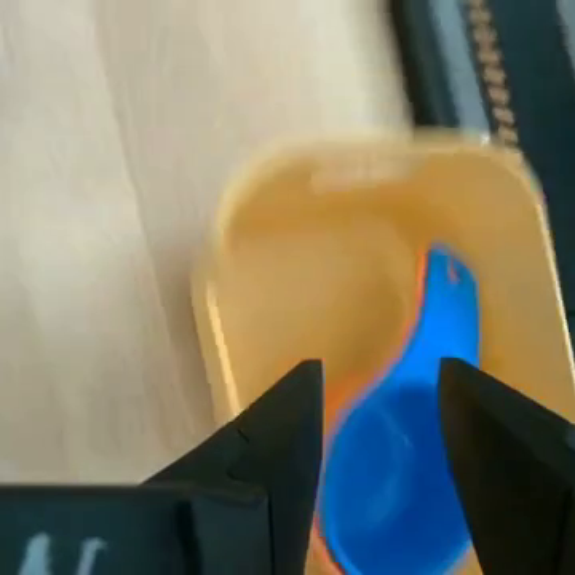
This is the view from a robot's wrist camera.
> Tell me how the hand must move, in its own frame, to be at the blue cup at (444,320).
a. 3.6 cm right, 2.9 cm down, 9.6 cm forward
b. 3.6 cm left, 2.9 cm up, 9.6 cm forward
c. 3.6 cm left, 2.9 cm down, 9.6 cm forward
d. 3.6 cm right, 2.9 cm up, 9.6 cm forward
a
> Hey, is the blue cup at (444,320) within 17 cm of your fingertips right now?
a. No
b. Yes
b
